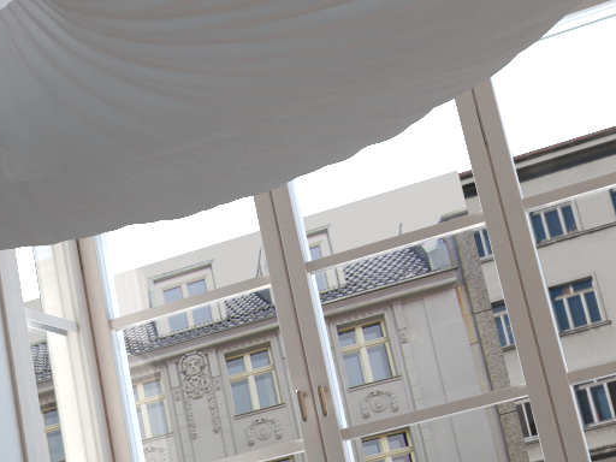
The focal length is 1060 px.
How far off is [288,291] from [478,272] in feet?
187

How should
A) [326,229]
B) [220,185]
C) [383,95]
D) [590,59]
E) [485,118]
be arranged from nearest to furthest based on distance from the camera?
1. [383,95]
2. [220,185]
3. [485,118]
4. [590,59]
5. [326,229]

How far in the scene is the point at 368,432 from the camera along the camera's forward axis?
10.2ft

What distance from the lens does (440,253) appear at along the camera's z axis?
60514mm

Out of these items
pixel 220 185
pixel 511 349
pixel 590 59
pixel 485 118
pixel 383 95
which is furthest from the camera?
pixel 511 349

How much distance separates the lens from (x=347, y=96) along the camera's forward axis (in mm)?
1096

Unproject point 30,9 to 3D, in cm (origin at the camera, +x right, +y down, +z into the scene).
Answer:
(-24, -19, 97)

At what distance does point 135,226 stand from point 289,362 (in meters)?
29.0

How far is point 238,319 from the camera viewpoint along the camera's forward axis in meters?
64.3

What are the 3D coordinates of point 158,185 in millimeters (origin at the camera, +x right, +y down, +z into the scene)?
(-168, -50, 1218)

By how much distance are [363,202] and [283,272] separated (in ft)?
195

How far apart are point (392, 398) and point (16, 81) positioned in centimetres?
6042

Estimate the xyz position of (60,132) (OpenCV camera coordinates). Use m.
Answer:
(-0.24, -0.09, 1.06)

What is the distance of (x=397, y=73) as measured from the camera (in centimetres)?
109

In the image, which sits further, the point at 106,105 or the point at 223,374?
the point at 223,374

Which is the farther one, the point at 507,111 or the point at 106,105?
the point at 507,111

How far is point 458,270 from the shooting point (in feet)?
197

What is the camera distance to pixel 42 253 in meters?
37.7

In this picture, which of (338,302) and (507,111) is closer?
(507,111)

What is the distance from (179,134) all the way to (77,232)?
32cm

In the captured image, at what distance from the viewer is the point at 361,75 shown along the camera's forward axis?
3.47 ft

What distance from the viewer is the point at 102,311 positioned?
3482 mm

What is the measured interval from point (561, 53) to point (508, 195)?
85.2ft
